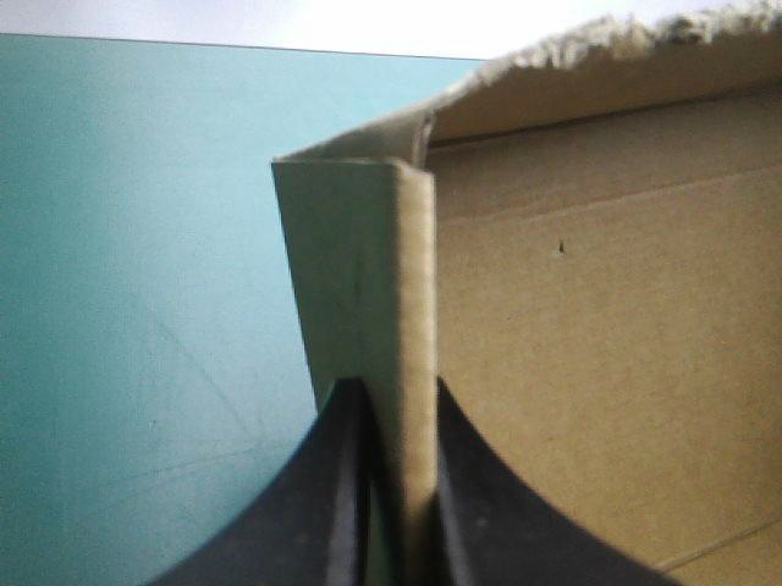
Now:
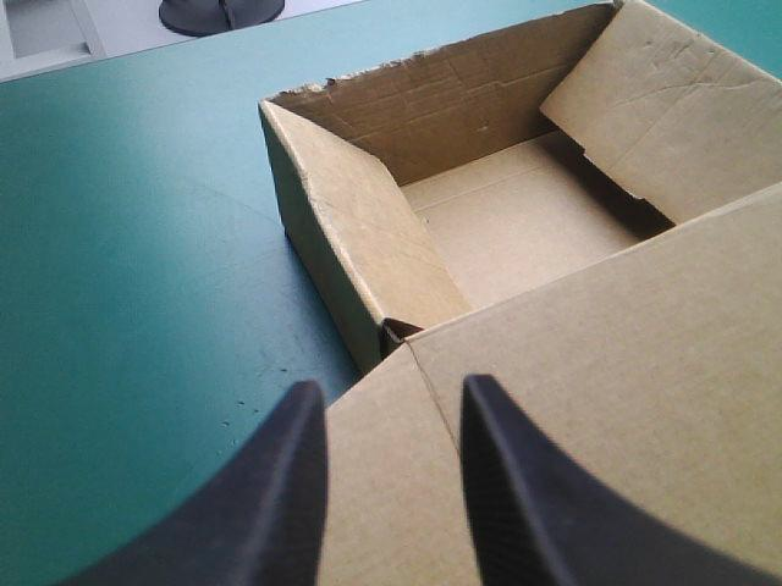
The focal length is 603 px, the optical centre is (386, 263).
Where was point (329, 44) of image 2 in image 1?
[334, 113]
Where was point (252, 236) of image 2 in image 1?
[176, 421]
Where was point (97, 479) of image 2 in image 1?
out of view
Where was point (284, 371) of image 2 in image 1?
out of view
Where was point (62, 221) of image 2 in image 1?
out of view
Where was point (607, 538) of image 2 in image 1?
on the gripper
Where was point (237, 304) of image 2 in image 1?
[132, 548]
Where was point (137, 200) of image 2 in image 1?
[28, 310]
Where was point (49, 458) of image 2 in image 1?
out of view
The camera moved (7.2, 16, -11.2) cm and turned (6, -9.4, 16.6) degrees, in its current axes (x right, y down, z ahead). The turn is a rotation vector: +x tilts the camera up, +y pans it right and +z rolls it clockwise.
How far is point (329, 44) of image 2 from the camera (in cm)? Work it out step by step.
Match in image 1: (334, 113)
Lens distortion: small
Corrected for the turn = (334, 113) rotated by (-6, 9.4, -16.6) degrees = (401, 185)
Disparity in y = 185 − 44 = 141 px
Pixels from centre = 185 − 263 = -78 px
Depth = (focal length × move down − pixels from centre × move ahead) / disparity = (603 × 16 − (-78) × (-11.2)) / 141 = (9648 − 873.6) / 141 = 8774.4 / 141 = 62.2 cm
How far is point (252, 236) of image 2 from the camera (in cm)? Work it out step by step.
Match in image 1: (176, 421)
Lens distortion: small
Corrected for the turn = (176, 421) rotated by (-6, 9.4, -16.6) degrees = (337, 523)
Disparity in y = 523 − 236 = 287 px
Pixels from centre = 523 − 263 = 260 px
Depth = (focal length × move down − pixels from centre × move ahead) / disparity = (603 × 16 − 260 × (-11.2)) / 287 = (9648 − (-2912)) / 287 = 12560 / 287 = 43.8 cm
